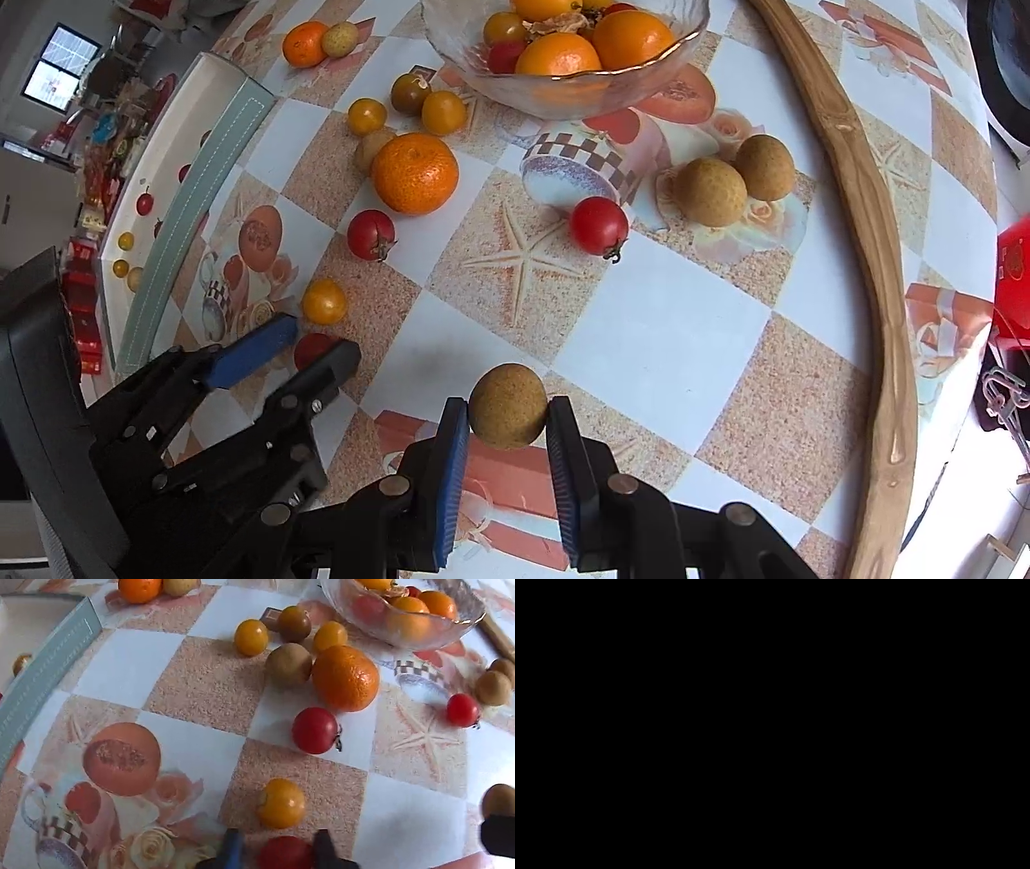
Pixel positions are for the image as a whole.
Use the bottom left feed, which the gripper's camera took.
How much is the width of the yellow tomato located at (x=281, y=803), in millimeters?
approximately 19 mm
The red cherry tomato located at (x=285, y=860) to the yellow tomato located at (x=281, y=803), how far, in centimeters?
approximately 2.4 cm
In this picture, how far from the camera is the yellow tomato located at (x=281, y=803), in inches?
approximately 4.6 in
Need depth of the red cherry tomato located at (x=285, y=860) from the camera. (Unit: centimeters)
approximately 11.2 cm
